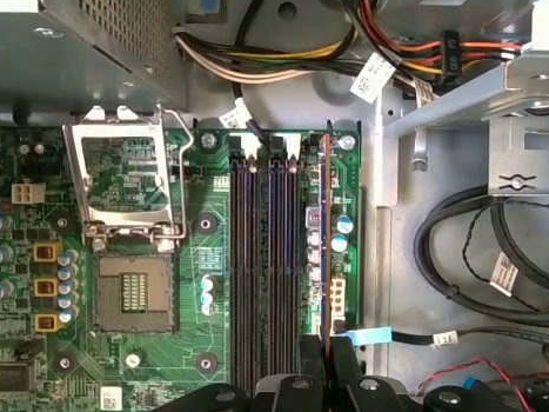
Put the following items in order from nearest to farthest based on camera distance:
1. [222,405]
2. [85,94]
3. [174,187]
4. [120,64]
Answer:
[222,405]
[120,64]
[85,94]
[174,187]

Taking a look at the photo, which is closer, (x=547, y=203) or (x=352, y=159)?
(x=547, y=203)

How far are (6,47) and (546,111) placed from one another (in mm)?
205

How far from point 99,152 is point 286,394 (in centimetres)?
17.9

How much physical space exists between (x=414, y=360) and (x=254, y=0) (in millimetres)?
218

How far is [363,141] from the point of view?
251 millimetres

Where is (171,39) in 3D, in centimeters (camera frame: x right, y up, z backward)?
(-4.8, 7.7, -21.6)

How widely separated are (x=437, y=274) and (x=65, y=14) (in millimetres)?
217

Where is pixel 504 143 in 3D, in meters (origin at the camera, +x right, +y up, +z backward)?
(0.101, 0.028, -0.199)

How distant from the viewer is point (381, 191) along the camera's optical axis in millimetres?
247

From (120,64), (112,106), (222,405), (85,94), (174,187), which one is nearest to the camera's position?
(222,405)

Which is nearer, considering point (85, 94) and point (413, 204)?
point (85, 94)

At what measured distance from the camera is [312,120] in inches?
9.91

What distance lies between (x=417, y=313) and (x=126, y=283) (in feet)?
0.530

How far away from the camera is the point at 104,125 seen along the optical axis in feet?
0.718

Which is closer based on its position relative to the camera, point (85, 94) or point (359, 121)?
point (85, 94)

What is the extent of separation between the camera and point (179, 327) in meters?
0.249

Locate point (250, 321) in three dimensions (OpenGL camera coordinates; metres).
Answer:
(-0.012, -0.060, -0.242)

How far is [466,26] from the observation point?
21.2 cm

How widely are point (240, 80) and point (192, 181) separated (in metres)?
0.058

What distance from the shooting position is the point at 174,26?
0.222 meters

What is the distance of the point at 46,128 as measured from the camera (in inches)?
9.57

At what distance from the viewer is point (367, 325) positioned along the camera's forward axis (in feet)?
0.846
